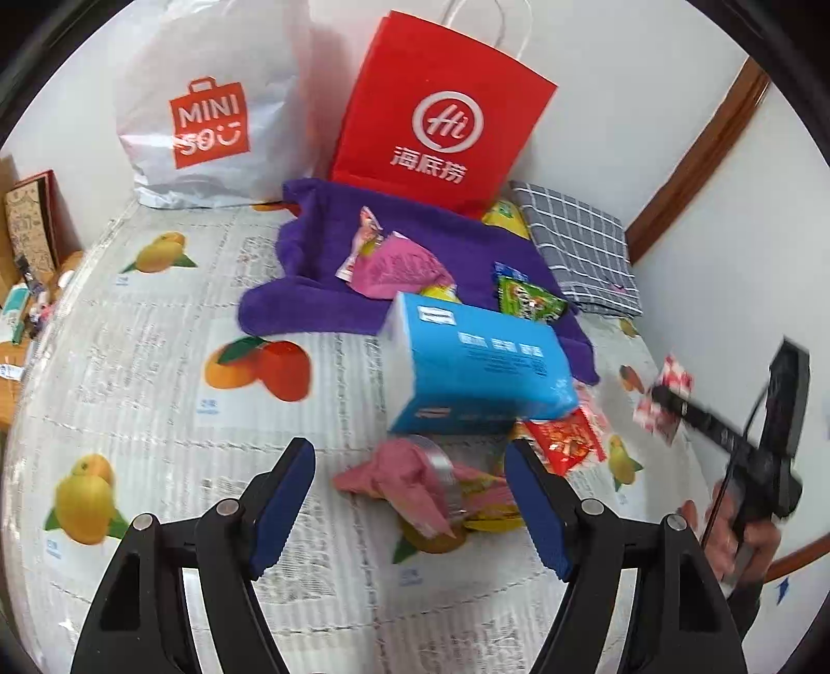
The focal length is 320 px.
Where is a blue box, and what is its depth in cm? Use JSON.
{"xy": [462, 368], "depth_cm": 20.7}
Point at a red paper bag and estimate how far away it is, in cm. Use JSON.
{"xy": [442, 113], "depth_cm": 28.7}
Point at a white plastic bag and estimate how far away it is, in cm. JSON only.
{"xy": [240, 113], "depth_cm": 21.5}
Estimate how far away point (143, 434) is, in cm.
15.3
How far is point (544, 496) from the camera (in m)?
0.077
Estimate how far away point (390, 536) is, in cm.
18.0
